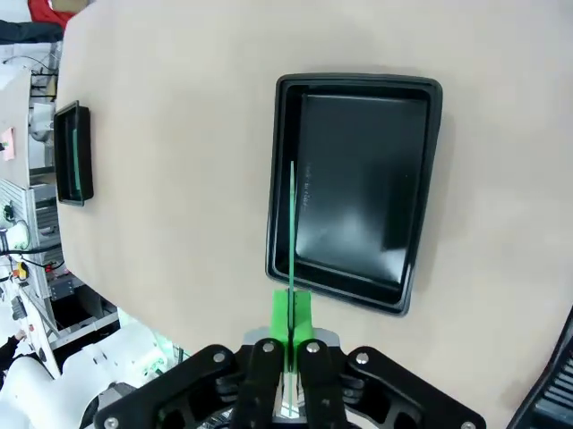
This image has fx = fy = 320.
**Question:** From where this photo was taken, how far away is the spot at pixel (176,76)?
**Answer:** 35.7 cm.

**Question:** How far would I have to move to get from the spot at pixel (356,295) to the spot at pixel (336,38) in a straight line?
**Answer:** 23.2 cm.

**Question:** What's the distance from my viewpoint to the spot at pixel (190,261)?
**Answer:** 40.3 cm.

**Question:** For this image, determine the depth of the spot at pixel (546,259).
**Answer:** 20.4 cm.

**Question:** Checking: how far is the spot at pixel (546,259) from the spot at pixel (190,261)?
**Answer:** 39.8 cm.

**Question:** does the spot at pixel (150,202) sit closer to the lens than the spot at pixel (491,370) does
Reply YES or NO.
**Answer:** NO.

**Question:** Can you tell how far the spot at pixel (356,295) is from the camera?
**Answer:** 26.8 cm.

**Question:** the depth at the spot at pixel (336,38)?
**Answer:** 25.7 cm.

